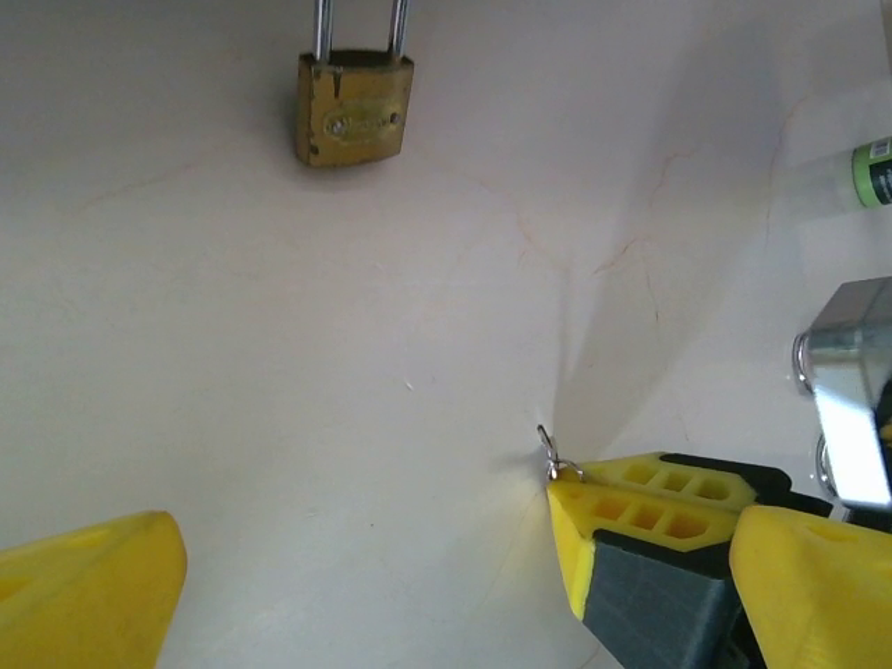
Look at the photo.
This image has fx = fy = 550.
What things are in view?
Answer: Brass padlock, yellow-and-black gripper, small metal piece, shiny silver object, green cylinder
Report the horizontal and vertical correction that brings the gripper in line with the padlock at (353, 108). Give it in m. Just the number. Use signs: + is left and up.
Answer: 0.026, 0.062
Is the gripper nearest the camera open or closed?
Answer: Open
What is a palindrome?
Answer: A palindrome is a word or phrase that reads the same forwards and backwards.
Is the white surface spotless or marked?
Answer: Marked with faint lines
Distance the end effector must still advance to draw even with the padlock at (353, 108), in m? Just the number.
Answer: 0.077
